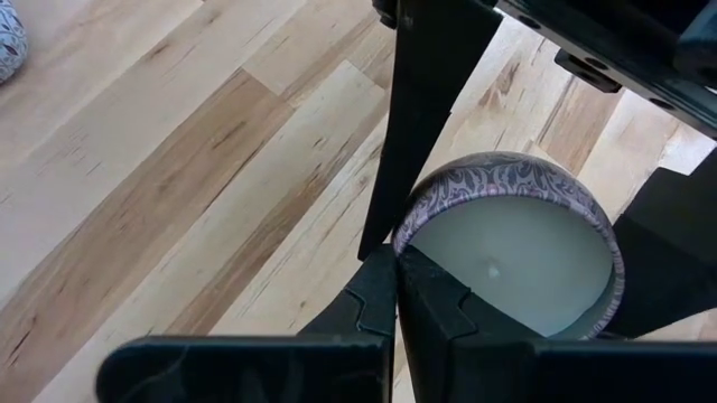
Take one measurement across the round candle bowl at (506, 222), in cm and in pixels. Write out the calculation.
True size ≈ 6.4 cm
Edge pixels: (425, 180), (622, 291)
Apparent size = √((622 − 425)² + (291 − 180)²) = 226 px
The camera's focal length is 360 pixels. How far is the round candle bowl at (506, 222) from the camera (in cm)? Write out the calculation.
Distance from the camera = focal length × true size ÷ apparent size = 360 × 6.4 ÷ 226 = 10.2 cm
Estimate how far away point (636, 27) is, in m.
0.082
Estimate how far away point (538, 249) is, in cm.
10.5
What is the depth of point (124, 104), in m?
0.205
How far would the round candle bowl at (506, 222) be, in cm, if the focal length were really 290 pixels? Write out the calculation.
Distance from the camera = focal length × true size ÷ apparent size = 290 × 6.4 ÷ 226 = 8.2 cm
